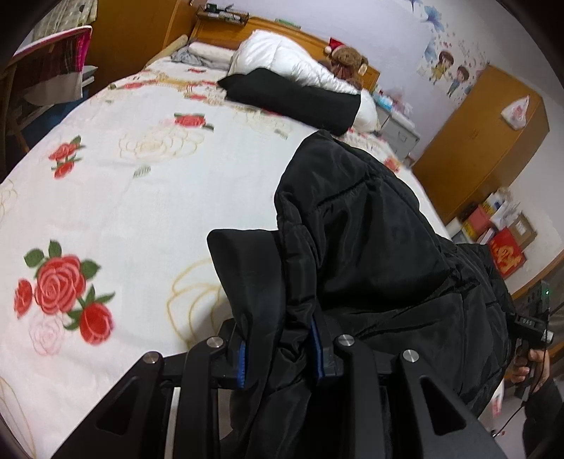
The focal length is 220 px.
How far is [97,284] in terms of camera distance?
0.605 feet

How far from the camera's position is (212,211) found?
12.63 inches

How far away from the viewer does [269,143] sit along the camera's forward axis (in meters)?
0.530

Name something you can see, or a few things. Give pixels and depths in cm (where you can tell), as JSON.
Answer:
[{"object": "white puffy coat", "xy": [289, 59], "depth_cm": 78.2}, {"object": "folded black garment", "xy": [292, 99], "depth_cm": 67.7}, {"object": "wooden cabinet", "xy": [486, 141]}, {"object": "teddy bear", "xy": [347, 59]}, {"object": "black quilted puffer jacket", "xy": [370, 247]}, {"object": "chair", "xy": [46, 71]}]

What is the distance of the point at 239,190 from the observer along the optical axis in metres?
0.374

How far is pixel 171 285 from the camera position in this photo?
0.749 feet

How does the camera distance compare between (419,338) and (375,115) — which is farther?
(375,115)

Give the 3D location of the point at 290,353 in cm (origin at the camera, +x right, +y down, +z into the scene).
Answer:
(0.5, 4.7, 8.4)

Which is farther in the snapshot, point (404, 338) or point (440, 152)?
point (440, 152)

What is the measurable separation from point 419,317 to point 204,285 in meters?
0.226

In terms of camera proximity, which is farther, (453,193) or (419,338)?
(453,193)

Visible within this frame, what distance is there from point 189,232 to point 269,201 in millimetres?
164

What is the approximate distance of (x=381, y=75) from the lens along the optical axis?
1241 millimetres

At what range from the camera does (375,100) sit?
1317 mm

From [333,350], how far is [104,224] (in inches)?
12.56

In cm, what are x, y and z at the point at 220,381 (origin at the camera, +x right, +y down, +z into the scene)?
(-1.9, 4.7, 6.0)

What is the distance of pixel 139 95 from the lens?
0.491 metres

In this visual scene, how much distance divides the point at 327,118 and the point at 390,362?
0.871 metres
